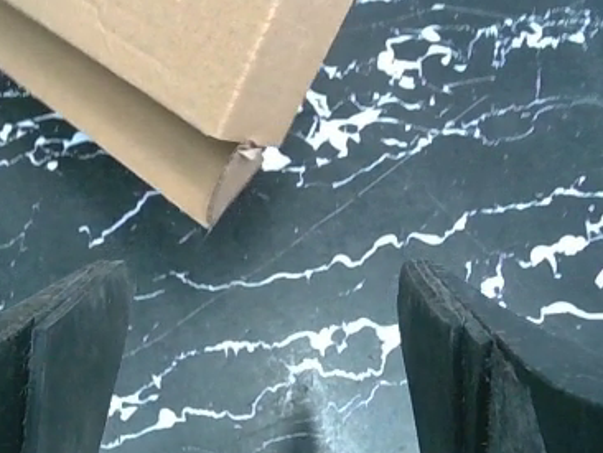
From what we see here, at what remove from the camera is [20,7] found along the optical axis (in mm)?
210

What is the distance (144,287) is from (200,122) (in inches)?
4.61

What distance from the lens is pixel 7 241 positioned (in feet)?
0.897

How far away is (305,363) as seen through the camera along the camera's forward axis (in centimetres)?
26.7

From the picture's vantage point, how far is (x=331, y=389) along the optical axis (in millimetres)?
264

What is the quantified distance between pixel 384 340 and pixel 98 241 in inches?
5.07

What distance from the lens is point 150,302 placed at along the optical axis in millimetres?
270

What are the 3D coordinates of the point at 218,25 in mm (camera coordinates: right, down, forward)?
(-22, -54, 172)

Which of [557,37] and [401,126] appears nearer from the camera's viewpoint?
[401,126]

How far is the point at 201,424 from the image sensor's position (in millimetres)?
254

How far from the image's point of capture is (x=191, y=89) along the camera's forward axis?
0.578 ft

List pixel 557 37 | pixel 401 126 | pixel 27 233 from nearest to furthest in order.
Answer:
pixel 27 233
pixel 401 126
pixel 557 37

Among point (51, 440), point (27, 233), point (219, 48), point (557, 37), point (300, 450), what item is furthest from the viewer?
point (557, 37)

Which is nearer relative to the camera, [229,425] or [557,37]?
[229,425]

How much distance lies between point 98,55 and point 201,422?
144mm

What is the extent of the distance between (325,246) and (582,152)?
0.455 ft

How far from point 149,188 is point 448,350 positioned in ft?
0.669

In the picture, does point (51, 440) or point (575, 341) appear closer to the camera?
point (51, 440)

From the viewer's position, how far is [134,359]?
0.855ft

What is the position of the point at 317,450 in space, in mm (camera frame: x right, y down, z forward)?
(6, 87, 255)

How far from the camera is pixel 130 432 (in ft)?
0.822

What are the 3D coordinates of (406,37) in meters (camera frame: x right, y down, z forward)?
(0.054, -0.098, 0.333)

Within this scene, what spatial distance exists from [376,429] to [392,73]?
0.560 feet
